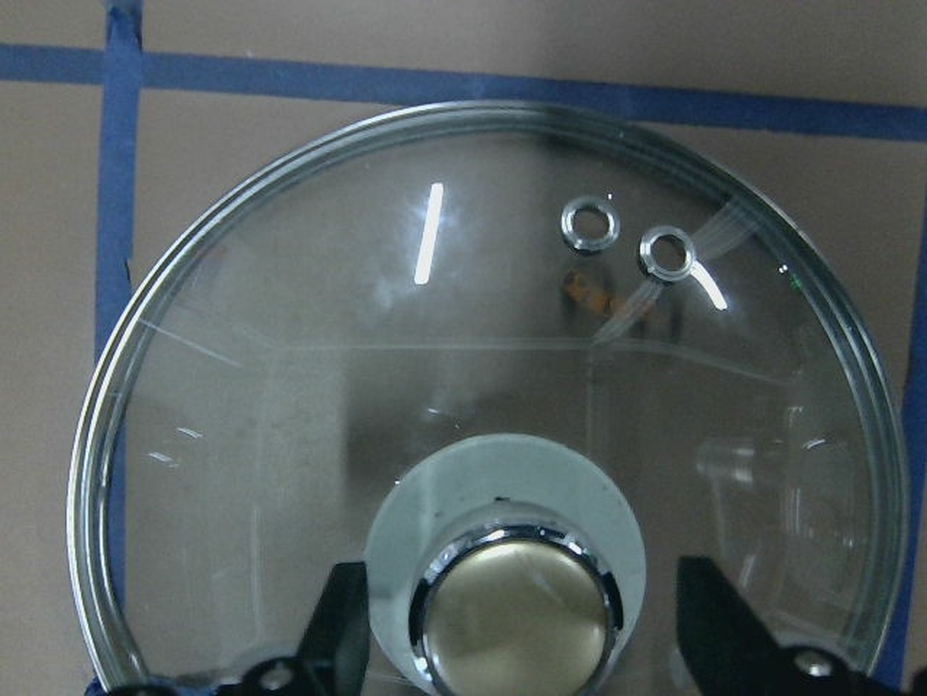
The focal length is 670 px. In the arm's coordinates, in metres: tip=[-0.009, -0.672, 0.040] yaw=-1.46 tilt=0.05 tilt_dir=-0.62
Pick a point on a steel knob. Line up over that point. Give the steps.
Steel knob: at (510, 611)
Spot straight below the gripper: (519, 591)
Error right in the picture ≈ -0.004 m
Error up in the picture ≈ 0.006 m (measured in the arm's xy plane; from this camera angle, the point appears below the landing spot)
Picture right, in the arm's axes = (cos(yaw), sin(yaw)) = (cos(-1.46), sin(-1.46)) = (0.111, -0.994)
Picture up, in the arm's axes = (-sin(yaw), cos(yaw)) = (0.994, 0.111)
Move = error right × picture right + error up × picture up = -0.004 × (0.111, -0.994) + 0.006 × (0.994, 0.111) = (0.006, 0.005) m
Goal = tip + move = (-0.009, -0.672) + (0.006, 0.005) = (-0.003, -0.667) m
Length of the move = √(0.006² + 0.005²) = 0.008 m
Lined up before moving (within 0.02 m)? 0.008 < 0.02, so yes
